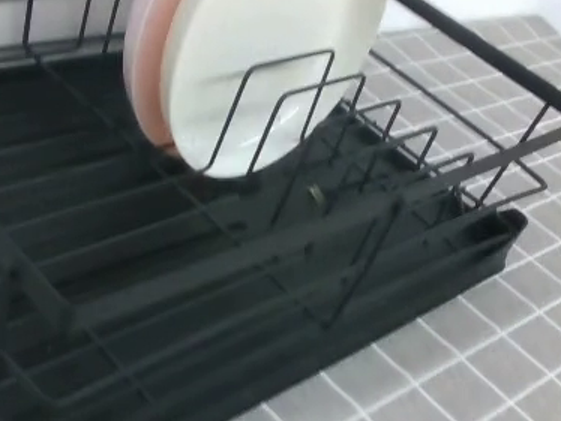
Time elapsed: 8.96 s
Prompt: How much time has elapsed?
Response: 8.96 s

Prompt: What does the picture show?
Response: A black wire dish rack on a grey tiled counter, holding a white plate and a pink one upright.

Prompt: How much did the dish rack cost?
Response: Can't tell from the photo

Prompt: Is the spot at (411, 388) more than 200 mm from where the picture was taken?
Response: Yes.

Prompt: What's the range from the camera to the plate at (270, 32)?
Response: 543 mm.

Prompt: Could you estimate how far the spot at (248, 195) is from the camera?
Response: 571 mm.

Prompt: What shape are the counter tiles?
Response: Square

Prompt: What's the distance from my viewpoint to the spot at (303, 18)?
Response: 555 mm.

